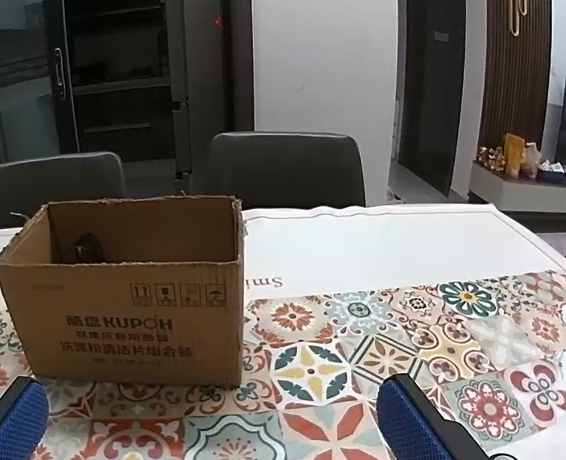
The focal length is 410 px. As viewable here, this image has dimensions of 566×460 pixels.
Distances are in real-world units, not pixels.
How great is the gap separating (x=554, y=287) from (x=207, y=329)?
1.951ft

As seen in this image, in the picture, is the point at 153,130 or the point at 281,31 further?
the point at 153,130

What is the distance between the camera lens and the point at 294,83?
4.945 ft

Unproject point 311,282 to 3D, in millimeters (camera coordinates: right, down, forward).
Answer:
(41, 74, 585)

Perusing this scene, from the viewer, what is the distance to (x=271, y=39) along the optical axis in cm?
141.7

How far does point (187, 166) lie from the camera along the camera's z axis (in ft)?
5.979

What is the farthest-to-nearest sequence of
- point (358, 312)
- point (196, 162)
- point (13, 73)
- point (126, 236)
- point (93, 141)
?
point (93, 141) > point (196, 162) > point (13, 73) > point (358, 312) > point (126, 236)

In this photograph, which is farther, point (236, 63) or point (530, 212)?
point (530, 212)

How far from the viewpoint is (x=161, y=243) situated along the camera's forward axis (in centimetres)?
46.9

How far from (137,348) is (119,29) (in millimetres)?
3448

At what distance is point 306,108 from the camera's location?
5.117 feet

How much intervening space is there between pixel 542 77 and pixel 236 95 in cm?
243.3

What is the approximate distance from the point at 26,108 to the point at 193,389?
1555 mm

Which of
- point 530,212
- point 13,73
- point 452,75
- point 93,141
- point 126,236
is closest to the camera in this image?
point 126,236

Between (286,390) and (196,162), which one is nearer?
(286,390)

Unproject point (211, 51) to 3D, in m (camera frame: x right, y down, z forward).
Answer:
(-0.272, -0.756, 1.598)

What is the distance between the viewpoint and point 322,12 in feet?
4.618

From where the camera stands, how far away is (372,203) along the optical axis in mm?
1809

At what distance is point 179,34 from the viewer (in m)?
1.551

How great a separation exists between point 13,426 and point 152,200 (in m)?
0.388

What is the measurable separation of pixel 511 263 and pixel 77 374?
0.703 m

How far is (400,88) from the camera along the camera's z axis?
366.4 cm

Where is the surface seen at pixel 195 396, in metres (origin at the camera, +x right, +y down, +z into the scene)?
(-0.084, 0.166, 0.379)
